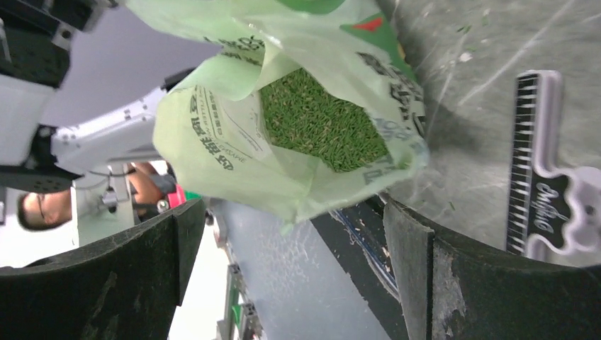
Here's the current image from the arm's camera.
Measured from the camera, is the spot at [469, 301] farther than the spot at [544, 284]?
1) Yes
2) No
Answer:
1
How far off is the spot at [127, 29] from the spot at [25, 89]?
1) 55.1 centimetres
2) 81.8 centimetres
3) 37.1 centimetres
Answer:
3
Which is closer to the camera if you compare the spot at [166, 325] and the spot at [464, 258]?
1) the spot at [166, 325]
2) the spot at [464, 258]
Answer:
2
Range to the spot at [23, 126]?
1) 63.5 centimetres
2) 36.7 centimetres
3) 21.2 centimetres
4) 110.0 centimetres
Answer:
2
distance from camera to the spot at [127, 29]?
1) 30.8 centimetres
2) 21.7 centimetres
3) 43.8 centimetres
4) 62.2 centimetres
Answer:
4
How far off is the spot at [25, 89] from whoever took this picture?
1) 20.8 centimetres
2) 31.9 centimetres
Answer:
2
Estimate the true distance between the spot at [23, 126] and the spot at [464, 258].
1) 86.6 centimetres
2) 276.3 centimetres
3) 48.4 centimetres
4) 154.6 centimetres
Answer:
3
